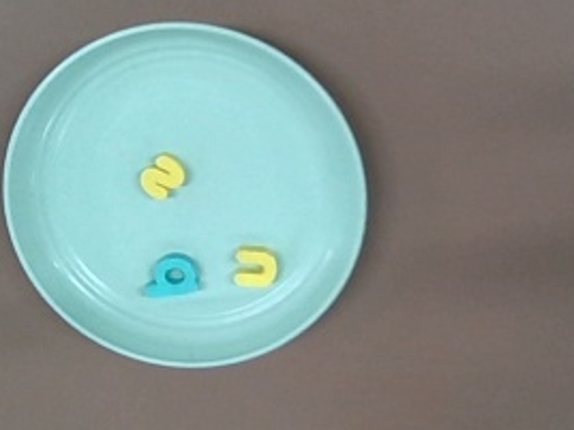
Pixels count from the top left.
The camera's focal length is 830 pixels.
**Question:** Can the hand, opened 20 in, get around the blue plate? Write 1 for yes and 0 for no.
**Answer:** 1

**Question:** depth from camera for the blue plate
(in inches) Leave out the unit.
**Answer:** 18.6

